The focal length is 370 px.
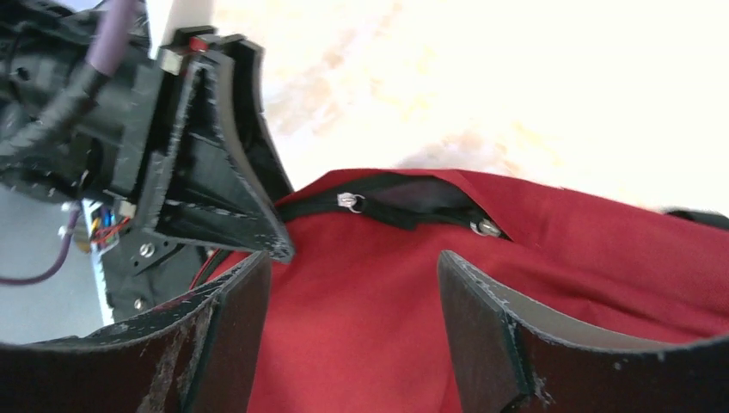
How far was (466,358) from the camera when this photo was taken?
0.351 feet

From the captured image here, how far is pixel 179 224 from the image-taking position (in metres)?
0.20

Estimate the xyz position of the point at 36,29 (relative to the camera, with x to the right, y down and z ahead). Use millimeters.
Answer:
(-151, -82, 169)

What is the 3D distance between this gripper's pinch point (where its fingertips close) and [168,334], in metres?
0.09

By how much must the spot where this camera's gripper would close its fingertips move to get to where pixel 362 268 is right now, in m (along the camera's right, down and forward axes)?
(0.002, 0.018, 0.089)

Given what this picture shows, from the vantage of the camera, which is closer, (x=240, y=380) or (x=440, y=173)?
(x=240, y=380)

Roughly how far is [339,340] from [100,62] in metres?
0.19

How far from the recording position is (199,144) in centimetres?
18.3

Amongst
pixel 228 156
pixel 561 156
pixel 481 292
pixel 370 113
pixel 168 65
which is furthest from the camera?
pixel 370 113

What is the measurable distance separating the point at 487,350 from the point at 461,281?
0.084 feet

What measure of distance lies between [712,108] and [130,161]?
0.37 m

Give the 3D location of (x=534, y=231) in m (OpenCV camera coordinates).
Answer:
(0.109, 0.014, 0.238)

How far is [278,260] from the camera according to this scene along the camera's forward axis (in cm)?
22.9

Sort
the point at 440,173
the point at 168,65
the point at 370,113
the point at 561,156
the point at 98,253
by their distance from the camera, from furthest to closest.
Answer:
1. the point at 98,253
2. the point at 370,113
3. the point at 561,156
4. the point at 440,173
5. the point at 168,65

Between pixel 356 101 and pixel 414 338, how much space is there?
0.734 ft

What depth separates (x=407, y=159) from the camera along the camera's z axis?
321mm

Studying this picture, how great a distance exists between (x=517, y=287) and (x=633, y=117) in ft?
0.55

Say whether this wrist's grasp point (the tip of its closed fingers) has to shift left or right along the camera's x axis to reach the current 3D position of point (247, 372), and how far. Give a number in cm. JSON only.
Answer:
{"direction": "left", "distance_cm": 3.2}

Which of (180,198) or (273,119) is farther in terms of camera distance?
(273,119)

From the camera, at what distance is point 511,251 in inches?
8.78

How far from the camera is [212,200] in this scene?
0.20 metres

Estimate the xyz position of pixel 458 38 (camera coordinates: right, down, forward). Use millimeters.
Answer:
(85, -154, 333)

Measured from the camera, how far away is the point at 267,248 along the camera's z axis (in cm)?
22.1

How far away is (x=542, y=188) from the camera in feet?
0.83

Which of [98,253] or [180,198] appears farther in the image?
[98,253]

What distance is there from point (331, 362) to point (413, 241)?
0.299ft

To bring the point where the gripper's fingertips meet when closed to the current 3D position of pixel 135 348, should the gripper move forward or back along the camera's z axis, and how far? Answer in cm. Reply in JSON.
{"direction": "back", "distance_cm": 9.0}
